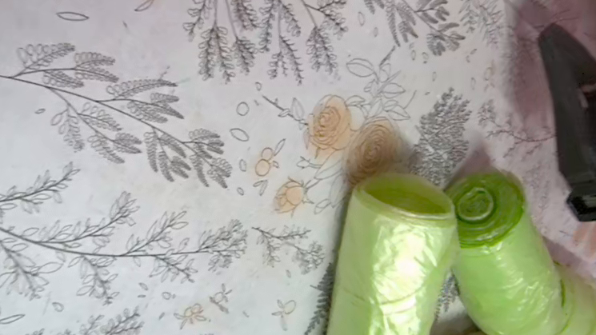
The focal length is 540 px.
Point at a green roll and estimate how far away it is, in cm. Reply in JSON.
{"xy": [400, 222], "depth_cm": 25.5}
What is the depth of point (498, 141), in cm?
35.1
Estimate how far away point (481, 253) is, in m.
0.304
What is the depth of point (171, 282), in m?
0.237
